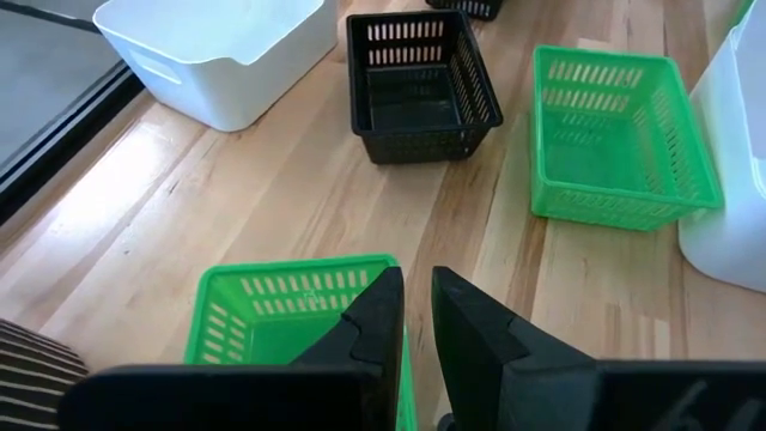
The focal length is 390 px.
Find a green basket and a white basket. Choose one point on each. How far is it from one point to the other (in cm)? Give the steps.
Green basket: pixel (624, 172), depth ≈ 31.9 cm
White basket: pixel (217, 43), depth ≈ 40.1 cm
Difference across the image ≈ 40.0 cm
Depth difference = 40.1 - 31.9 = 8.2 cm
Total distance = sqrt(difference across the image^2 + depth difference^2) = sqrt(40.0^2 + 8.2^2) = 40.8 cm
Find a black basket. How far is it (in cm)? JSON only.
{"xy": [426, 114], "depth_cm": 35.7}
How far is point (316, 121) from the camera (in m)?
0.355
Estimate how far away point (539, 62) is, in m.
0.311
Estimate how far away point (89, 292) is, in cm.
26.9
